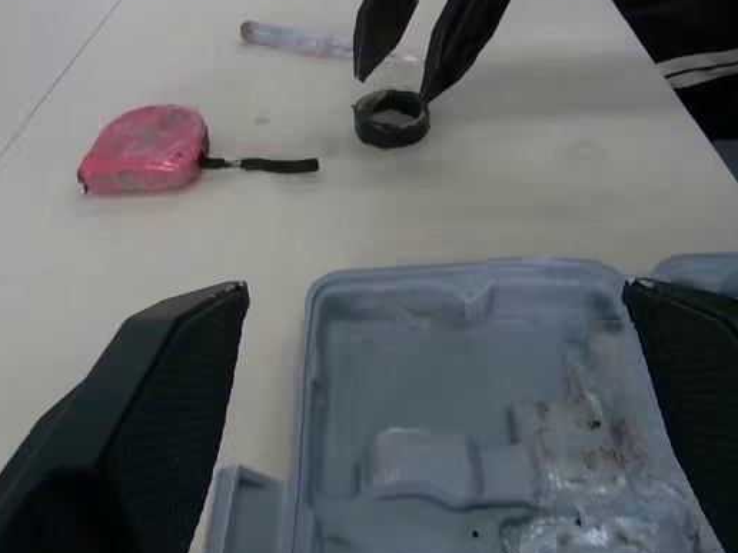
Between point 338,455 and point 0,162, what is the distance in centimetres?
29.5

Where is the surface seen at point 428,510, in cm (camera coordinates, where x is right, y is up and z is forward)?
(1.9, -7.3, 17.7)

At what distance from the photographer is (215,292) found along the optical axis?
0.10 m

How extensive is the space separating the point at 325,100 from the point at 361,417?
232 millimetres

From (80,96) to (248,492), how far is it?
0.33 m

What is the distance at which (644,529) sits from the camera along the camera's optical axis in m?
0.17

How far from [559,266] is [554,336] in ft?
0.09

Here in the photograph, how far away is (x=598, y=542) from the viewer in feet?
0.55

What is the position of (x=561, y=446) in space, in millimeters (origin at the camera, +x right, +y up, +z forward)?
(65, -57, 187)

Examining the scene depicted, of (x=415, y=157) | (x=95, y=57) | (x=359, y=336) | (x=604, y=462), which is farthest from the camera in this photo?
(x=95, y=57)

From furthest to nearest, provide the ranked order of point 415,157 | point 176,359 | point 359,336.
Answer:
point 415,157 > point 359,336 > point 176,359

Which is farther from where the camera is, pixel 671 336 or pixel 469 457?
pixel 469 457

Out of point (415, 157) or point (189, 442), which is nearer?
point (189, 442)

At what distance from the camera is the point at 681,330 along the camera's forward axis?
0.270ft

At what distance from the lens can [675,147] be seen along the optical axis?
0.30m

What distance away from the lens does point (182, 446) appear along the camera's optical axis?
7.5cm

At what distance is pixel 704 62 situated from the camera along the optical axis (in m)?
0.73

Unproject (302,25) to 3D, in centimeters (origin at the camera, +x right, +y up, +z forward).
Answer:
(-5.4, 20.1, 44.2)

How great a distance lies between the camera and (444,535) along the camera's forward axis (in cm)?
17.3

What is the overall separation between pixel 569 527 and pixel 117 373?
0.503 feet

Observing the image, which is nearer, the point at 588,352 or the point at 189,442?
the point at 189,442

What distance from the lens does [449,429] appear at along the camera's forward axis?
19.8 centimetres

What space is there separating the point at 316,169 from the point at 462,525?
0.653 ft
